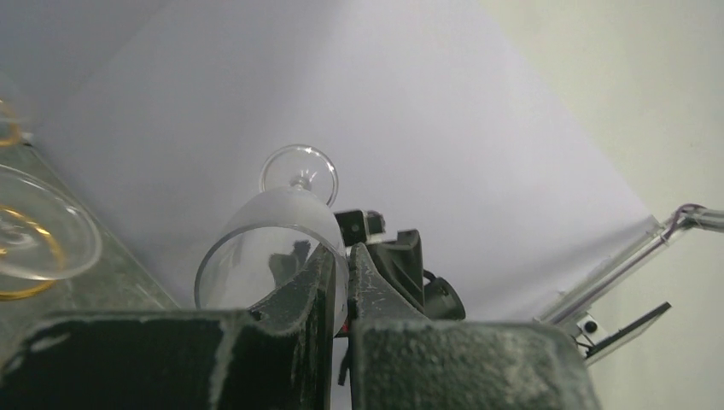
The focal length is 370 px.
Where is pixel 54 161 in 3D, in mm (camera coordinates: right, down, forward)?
(-650, -98, 771)

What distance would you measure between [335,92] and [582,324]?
27.34 inches

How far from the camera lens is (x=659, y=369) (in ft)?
3.298

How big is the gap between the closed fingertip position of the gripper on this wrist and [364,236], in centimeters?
26.2

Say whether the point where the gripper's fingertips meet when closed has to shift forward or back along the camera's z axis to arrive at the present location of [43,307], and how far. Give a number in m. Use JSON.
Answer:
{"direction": "forward", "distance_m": 0.366}

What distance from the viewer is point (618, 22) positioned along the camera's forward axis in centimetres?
84.6

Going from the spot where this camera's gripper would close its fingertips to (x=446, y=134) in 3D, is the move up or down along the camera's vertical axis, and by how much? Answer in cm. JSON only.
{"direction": "up", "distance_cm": 16.6}

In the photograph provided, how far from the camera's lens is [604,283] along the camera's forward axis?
752 millimetres

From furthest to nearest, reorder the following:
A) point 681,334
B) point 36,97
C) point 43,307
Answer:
point 681,334
point 36,97
point 43,307

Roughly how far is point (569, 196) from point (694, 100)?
1.462ft

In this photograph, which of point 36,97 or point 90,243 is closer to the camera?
point 90,243

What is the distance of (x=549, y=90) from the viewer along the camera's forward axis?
74.2cm

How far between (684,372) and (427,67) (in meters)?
1.087

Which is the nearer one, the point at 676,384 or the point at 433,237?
the point at 433,237

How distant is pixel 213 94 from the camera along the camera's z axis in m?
0.752

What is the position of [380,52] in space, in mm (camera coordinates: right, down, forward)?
(39, -311, 739)

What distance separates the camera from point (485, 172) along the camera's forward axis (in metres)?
0.761

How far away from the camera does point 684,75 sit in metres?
0.865

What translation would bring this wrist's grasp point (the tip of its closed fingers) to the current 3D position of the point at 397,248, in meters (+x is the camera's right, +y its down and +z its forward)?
(0.036, 0.016, 0.151)

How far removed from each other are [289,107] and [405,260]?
532 millimetres

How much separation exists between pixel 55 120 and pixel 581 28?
3.866 feet

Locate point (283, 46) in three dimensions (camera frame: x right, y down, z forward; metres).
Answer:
(-0.157, -0.324, 0.740)

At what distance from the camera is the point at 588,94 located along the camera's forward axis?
0.867 m

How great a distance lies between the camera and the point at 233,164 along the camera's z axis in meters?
0.767

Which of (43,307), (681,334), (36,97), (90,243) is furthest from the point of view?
(681,334)

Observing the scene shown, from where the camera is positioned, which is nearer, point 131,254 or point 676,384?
point 131,254

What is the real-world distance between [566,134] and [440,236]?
33.1cm
